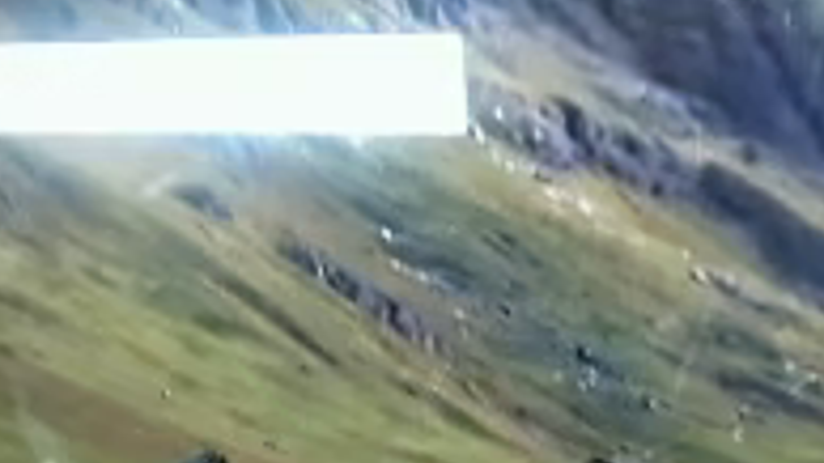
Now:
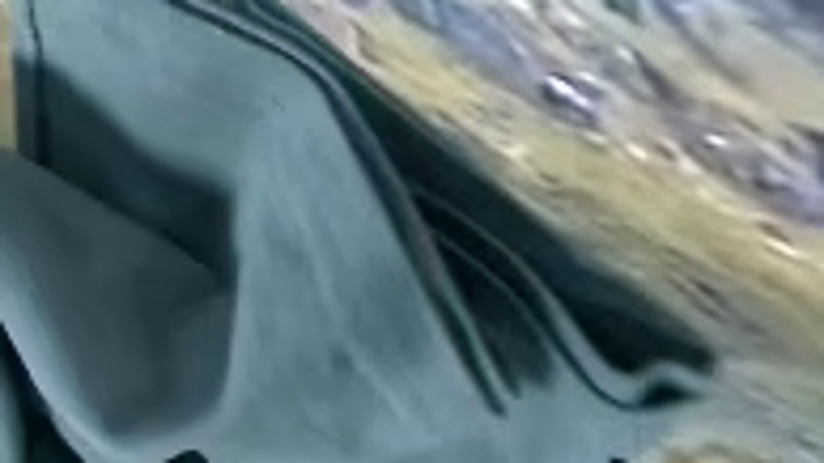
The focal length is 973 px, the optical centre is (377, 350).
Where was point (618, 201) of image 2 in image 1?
[433, 168]
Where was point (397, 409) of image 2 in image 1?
moved
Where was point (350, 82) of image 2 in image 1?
moved
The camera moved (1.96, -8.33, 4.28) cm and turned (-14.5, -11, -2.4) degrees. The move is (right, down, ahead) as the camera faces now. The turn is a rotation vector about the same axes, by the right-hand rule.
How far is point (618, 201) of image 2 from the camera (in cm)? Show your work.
Match in image 1: (433, 168)
Lens distortion: small
Without the rotation = (433, 168) rotated by (14.5, 11, 2.4) degrees = (654, -110)
Disparity in y = -110 - 201 = -311 px
Pixels from centre = -110 - 350 = -460 px
Depth = (focal length * move down - pixels from centre * move ahead) / disparity = (973 * (-8.33) - (-460) * 4.28) / (-311) = (-8105.09 - (-1968.8)) / (-311) = -6136.29 / (-311) = 19.7 cm
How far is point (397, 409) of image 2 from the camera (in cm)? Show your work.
Match in image 1: it moved, so can't triangulate
Depth by eye ≈ 23.4 cm
